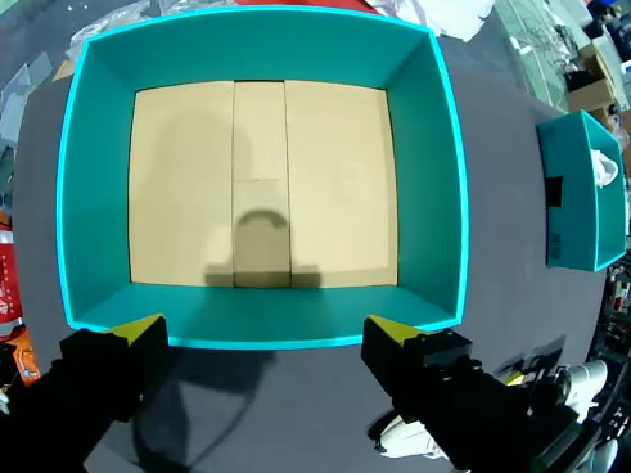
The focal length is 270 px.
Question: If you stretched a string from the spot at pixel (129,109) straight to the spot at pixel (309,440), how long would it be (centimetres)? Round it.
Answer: 57

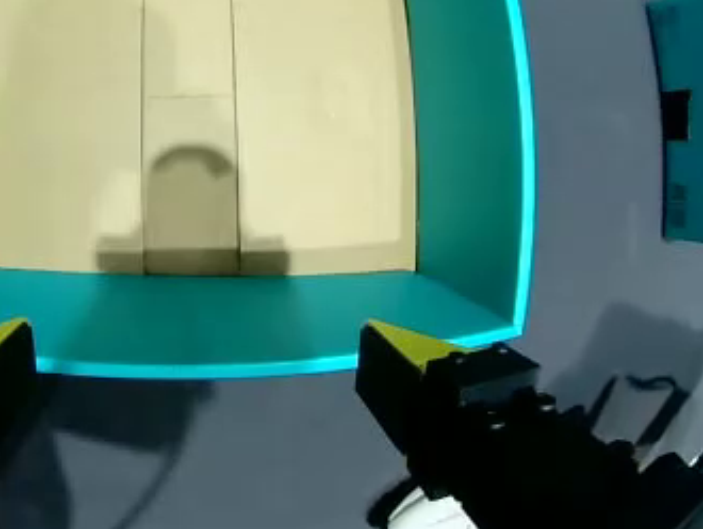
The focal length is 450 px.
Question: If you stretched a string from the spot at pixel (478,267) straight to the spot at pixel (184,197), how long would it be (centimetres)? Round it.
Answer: 21

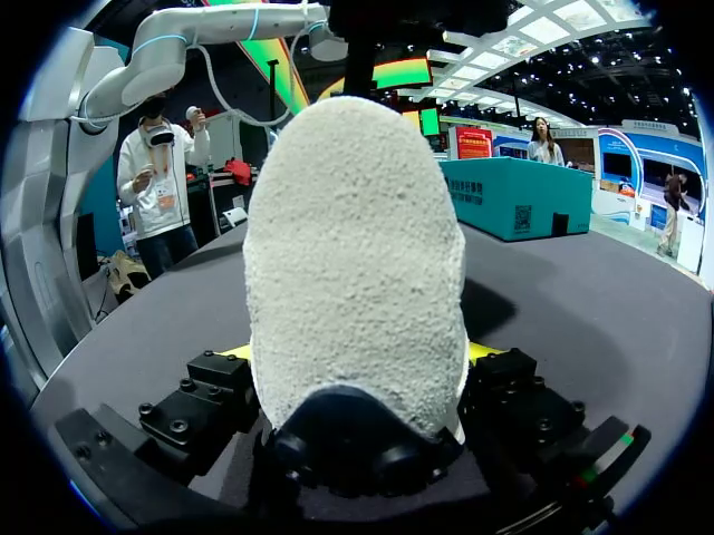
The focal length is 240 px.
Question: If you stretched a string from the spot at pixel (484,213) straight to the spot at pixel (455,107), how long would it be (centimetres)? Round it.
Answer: 774

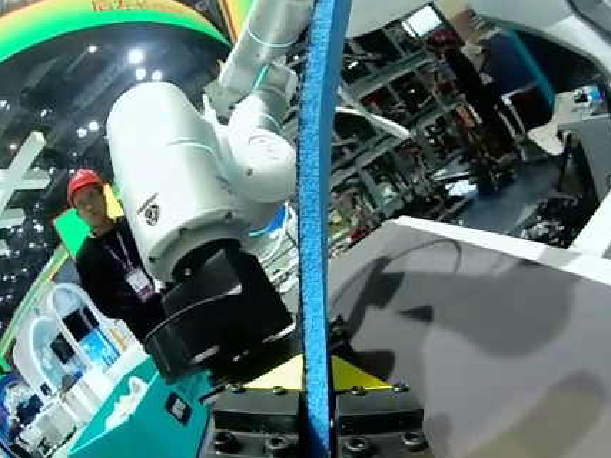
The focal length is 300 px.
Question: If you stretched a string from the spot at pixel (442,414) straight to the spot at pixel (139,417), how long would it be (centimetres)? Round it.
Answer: 43

